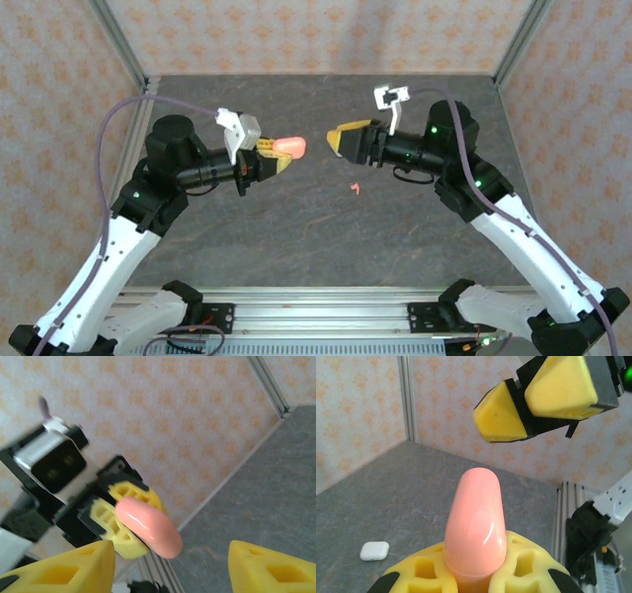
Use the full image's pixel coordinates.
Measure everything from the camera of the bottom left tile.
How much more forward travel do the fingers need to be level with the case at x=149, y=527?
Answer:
4.6 centimetres.
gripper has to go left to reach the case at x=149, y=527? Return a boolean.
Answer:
True
